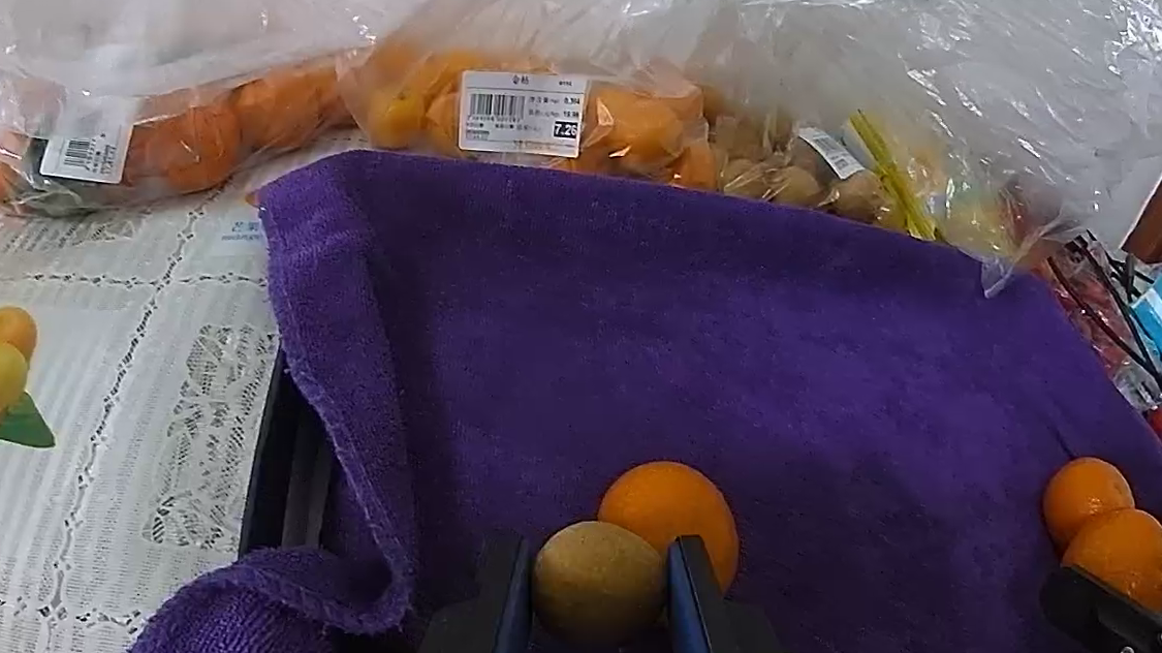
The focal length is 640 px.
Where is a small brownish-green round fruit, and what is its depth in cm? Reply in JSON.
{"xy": [596, 582], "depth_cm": 10.7}
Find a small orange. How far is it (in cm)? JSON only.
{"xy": [677, 507], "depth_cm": 13.2}
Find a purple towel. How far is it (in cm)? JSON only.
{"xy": [661, 337], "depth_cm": 21.7}
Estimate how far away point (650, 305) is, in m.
0.225
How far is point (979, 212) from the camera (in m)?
0.245
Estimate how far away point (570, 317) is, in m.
0.211
